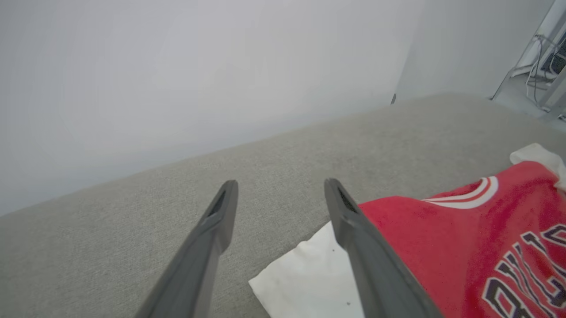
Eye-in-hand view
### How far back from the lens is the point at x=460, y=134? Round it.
It's 36 cm away.

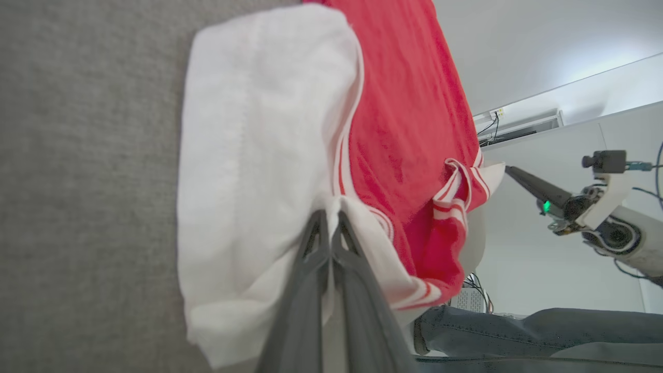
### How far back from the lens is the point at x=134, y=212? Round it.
It's 7 cm away.

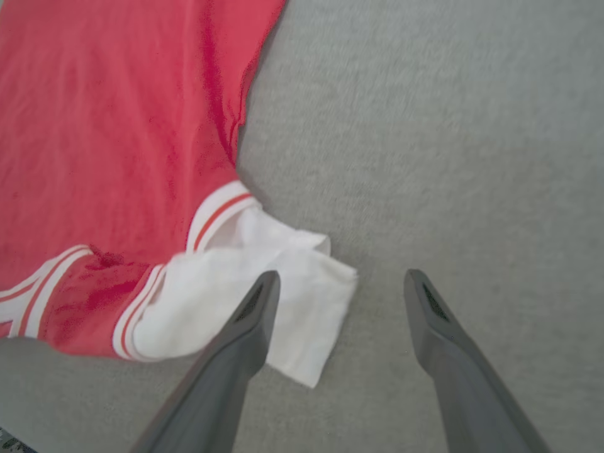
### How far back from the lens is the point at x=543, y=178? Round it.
It's 13 cm away.

